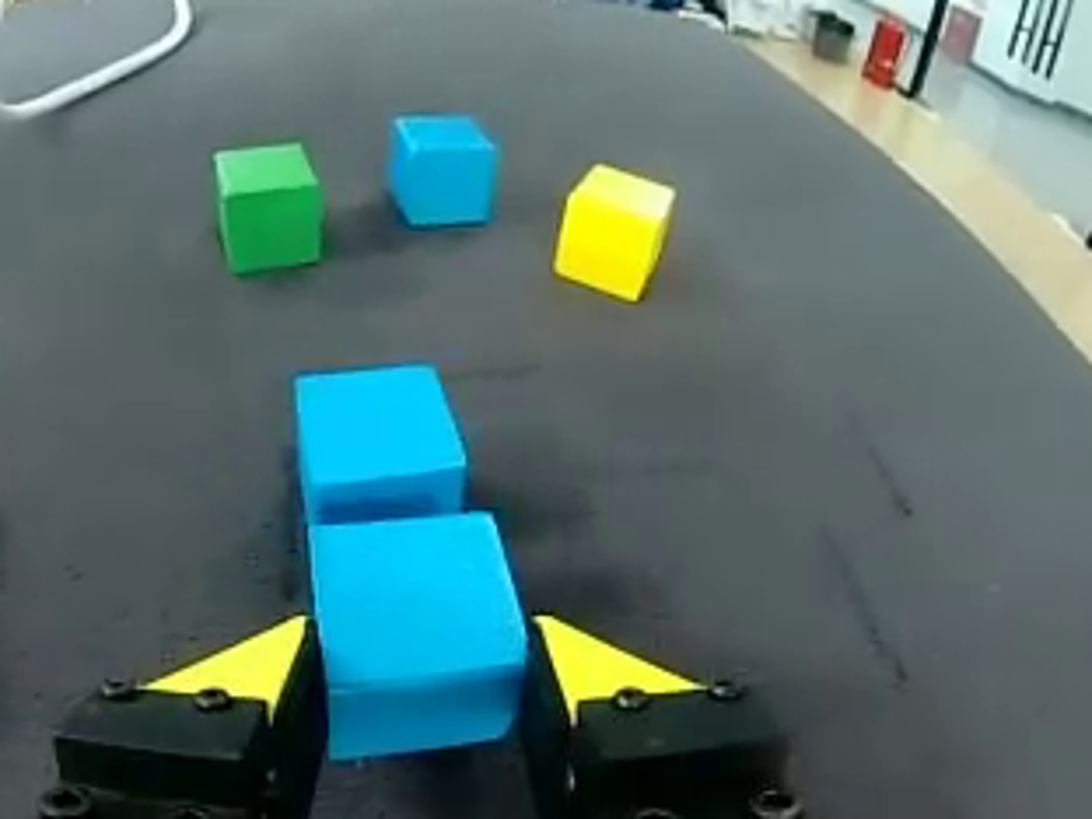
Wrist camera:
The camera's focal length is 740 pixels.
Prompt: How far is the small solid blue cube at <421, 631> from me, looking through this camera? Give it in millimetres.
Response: Looks like 100 millimetres.

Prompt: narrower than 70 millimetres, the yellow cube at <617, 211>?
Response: yes

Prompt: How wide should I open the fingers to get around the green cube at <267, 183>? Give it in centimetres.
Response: Best guess: 3.2 centimetres.

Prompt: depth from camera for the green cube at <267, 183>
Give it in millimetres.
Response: Close to 217 millimetres.

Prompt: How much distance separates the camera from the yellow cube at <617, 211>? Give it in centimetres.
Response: It's roughly 22.6 centimetres from the lens.

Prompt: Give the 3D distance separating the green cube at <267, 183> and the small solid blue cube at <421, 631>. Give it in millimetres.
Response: Approximately 158 millimetres.

